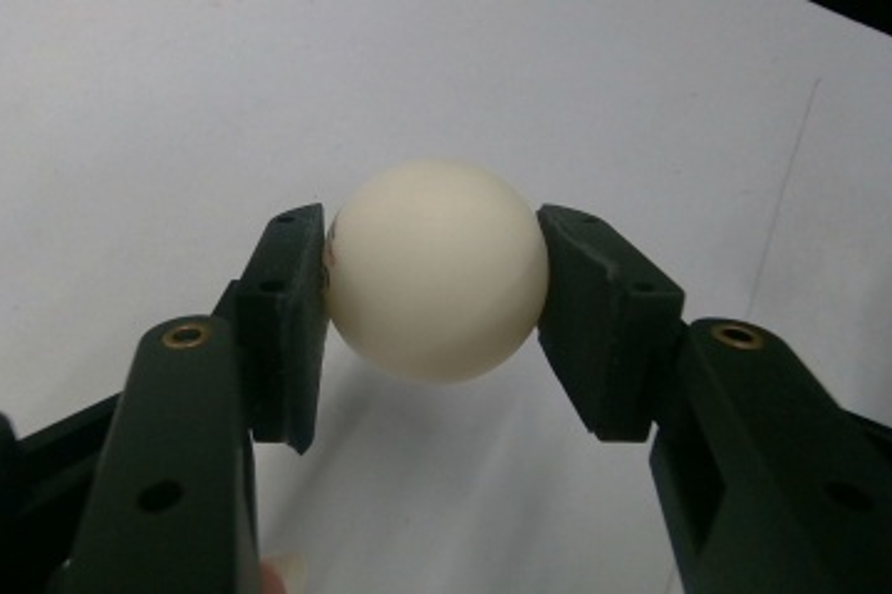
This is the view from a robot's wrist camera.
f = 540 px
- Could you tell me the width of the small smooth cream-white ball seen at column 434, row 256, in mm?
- 42 mm
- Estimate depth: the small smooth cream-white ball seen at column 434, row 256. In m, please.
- 0.098 m
